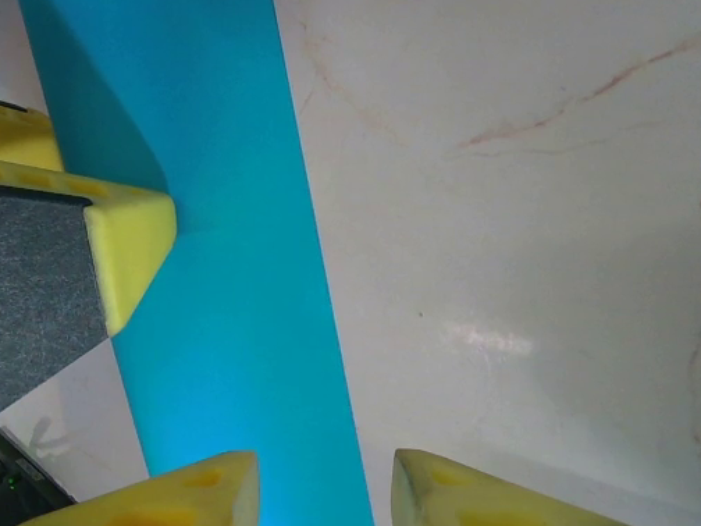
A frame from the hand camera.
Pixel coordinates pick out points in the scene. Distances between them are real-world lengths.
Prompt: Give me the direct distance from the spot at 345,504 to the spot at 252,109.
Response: 108 millimetres

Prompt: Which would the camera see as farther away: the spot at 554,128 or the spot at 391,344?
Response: the spot at 391,344

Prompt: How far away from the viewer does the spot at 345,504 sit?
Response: 150 millimetres

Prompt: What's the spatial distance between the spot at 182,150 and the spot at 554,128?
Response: 99 millimetres

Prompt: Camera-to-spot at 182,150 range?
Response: 149 millimetres

